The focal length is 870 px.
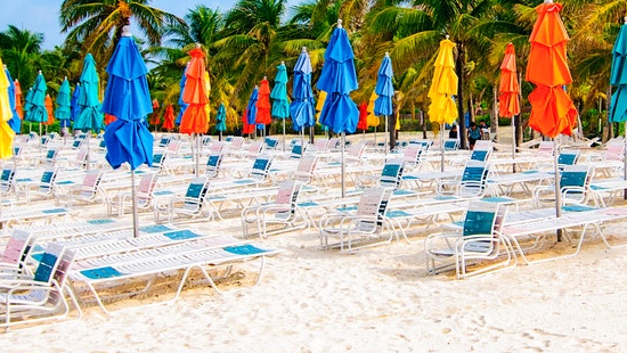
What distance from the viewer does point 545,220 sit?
9.18m

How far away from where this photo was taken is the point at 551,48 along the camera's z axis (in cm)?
938

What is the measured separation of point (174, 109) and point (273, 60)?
9.56m

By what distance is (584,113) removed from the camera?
131ft

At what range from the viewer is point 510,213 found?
10.8 m

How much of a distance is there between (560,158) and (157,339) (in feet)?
33.8

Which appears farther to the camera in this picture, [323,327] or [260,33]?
[260,33]

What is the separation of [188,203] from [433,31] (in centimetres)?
1250

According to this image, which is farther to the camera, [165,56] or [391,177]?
[165,56]

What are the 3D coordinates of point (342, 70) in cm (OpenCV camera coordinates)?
(43, -156, 1264)

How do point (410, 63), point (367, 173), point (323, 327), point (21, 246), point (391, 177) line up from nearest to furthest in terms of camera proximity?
point (323, 327), point (21, 246), point (391, 177), point (367, 173), point (410, 63)

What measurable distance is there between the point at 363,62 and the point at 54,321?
22.7m

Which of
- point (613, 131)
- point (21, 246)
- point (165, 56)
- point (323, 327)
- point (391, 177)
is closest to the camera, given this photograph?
point (323, 327)

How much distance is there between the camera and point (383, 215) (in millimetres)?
9974

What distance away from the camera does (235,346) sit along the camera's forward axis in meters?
6.37

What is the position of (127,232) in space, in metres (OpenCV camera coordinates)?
(-1.98, 0.60, 9.74)

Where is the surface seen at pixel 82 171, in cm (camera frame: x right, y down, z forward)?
(-466, -13, 1849)

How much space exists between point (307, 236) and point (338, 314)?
4001 mm

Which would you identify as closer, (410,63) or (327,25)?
(410,63)

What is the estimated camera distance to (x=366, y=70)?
30093mm

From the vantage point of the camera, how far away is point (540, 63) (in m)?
9.45

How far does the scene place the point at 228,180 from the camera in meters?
15.7

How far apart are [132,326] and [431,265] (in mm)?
3176
